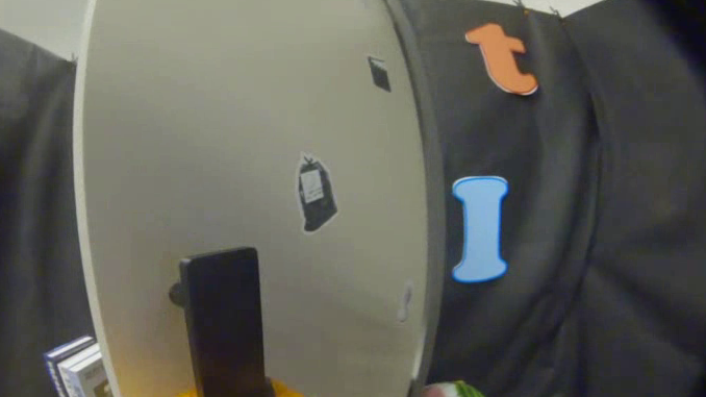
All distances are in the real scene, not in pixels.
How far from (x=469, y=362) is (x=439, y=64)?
0.860 meters

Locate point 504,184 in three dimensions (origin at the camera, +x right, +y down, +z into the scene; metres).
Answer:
(0.371, -0.050, 0.771)

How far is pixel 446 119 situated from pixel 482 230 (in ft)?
0.991

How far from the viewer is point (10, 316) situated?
48.8 cm

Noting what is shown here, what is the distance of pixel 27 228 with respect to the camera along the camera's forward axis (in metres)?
0.607

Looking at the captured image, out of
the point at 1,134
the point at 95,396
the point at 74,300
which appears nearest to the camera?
the point at 95,396

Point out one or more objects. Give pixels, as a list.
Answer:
- pale shoe cabinet door (248, 120)
- dark upright door handle (224, 349)

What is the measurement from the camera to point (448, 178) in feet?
2.555

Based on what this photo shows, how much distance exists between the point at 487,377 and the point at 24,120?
1.588 meters

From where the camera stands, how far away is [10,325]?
47.8cm

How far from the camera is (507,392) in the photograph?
0.799 metres

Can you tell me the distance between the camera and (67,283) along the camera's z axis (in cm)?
71.1

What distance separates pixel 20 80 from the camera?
0.585 meters

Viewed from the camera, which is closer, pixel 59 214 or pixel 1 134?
pixel 1 134

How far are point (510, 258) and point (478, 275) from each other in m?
0.098

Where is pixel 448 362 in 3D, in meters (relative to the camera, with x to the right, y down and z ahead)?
(0.291, 0.477, 0.805)

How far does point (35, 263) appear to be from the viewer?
2.014 ft

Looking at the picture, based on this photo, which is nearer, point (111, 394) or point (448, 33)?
point (111, 394)
